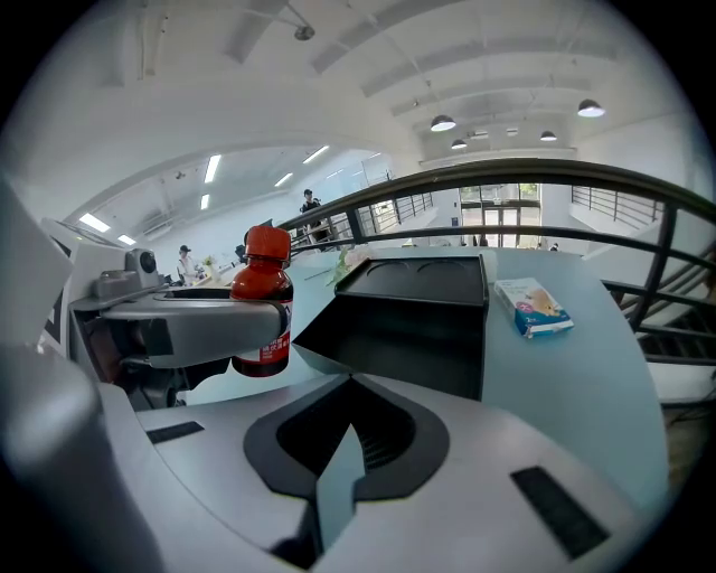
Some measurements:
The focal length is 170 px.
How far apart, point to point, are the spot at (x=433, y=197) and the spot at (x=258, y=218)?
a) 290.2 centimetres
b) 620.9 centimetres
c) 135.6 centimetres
b

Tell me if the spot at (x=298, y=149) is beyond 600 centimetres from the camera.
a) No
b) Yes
a

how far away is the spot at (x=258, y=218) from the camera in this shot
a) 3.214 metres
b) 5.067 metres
b

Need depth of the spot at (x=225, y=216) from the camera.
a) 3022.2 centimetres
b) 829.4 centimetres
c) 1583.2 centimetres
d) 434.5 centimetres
d

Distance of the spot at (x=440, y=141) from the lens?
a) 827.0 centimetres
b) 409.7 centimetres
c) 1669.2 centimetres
b

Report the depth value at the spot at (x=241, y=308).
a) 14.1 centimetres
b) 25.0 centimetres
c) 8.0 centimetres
c

